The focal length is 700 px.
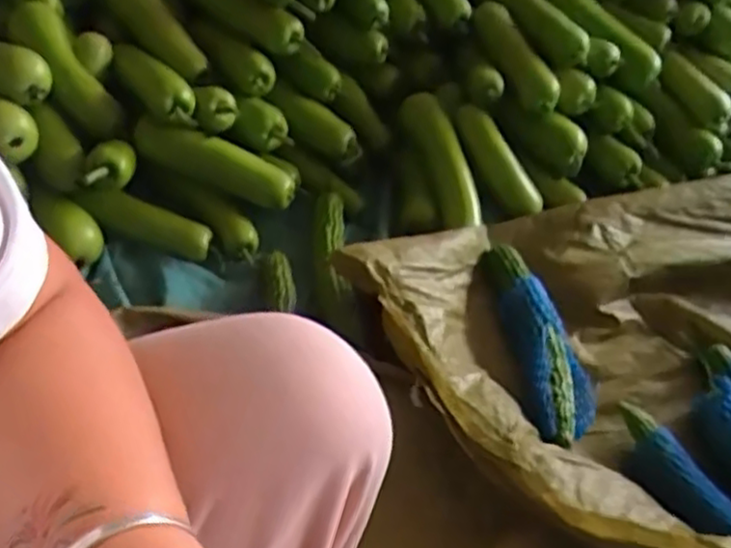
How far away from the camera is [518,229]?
3.526ft

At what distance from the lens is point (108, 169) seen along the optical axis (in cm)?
88.8

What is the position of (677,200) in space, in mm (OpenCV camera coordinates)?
(490, -116, 1107)

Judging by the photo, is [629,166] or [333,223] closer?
[333,223]

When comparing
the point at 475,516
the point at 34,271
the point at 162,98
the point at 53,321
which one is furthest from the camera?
the point at 162,98

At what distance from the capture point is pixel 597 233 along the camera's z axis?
3.388ft

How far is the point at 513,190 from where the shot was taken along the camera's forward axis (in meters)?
1.078

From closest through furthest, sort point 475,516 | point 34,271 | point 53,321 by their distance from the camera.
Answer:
point 34,271, point 53,321, point 475,516

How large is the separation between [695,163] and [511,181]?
31.3cm

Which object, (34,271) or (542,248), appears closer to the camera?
(34,271)

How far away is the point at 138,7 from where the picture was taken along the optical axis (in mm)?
1046

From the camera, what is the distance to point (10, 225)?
0.291m

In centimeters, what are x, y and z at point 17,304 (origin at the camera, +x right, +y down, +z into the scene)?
(-14.0, 1.2, 28.5)

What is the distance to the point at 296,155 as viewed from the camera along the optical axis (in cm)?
104.1

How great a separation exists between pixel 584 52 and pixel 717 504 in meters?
0.647

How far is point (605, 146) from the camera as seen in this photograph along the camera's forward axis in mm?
1104

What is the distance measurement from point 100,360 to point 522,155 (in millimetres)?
922

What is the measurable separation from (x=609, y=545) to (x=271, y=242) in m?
0.590

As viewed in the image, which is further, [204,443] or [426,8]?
[426,8]

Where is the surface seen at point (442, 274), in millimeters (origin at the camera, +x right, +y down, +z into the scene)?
(100, 1, 922)

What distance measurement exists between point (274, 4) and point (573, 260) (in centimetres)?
56.7

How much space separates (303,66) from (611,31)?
51.9cm

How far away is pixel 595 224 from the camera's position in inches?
40.57
